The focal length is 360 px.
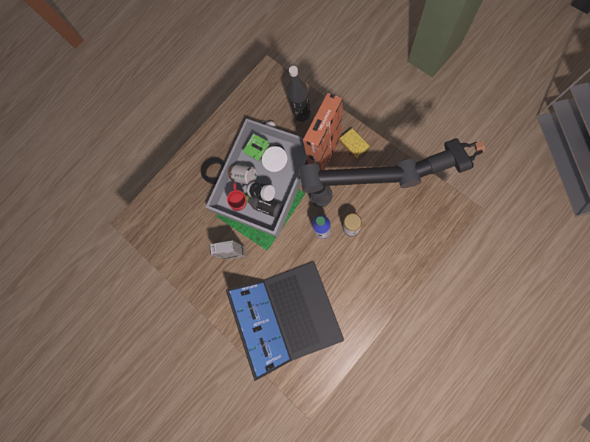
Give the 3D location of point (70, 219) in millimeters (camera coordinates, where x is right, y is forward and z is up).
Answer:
(-1405, 2227, 7)

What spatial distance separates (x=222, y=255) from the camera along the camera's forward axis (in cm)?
131.1

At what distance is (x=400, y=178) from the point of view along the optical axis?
118.7 centimetres

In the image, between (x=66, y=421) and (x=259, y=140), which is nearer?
(x=259, y=140)

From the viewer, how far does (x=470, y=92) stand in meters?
2.097

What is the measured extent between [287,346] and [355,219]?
1.745ft

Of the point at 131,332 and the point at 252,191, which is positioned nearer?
the point at 252,191

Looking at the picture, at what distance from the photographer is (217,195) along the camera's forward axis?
1437 millimetres

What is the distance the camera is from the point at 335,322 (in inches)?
51.68

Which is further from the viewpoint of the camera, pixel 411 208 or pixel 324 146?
pixel 411 208

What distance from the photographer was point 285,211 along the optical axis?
1371mm

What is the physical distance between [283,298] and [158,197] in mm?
685

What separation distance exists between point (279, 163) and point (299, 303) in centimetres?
55.4

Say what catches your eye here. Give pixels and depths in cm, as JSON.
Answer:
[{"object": "box", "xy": [256, 147], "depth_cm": 141.5}, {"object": "bottle", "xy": [265, 206], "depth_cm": 138.1}, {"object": "can", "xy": [352, 225], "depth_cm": 126.9}]

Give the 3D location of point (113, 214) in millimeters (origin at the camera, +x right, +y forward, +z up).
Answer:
(-1124, 2201, 39)

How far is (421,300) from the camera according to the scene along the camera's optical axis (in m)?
1.892

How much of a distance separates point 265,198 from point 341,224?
0.316 metres

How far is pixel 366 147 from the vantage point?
1.417 m
